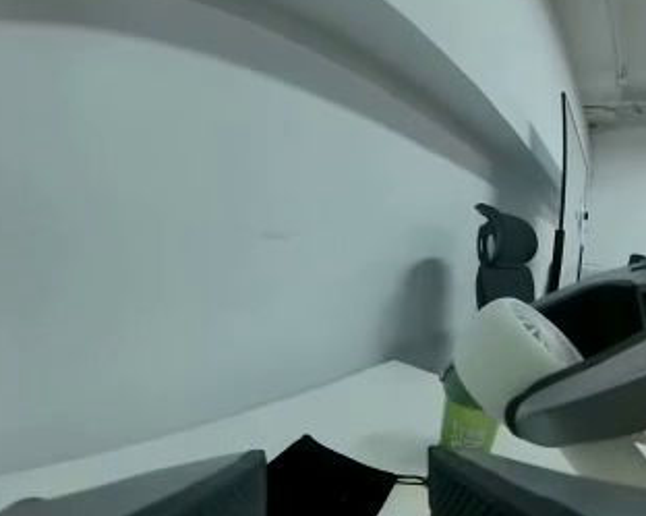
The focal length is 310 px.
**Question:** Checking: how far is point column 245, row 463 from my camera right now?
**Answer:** Its depth is about 8.4 cm.

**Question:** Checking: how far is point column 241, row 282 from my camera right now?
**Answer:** The camera is 53.5 cm from point column 241, row 282.

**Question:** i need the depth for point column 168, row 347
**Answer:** It's about 45.4 cm away.

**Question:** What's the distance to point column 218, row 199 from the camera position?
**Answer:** Its depth is about 50.1 cm.

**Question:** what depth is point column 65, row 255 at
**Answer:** 35.7 cm or so.

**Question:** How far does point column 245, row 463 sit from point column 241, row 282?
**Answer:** Around 46.7 cm.

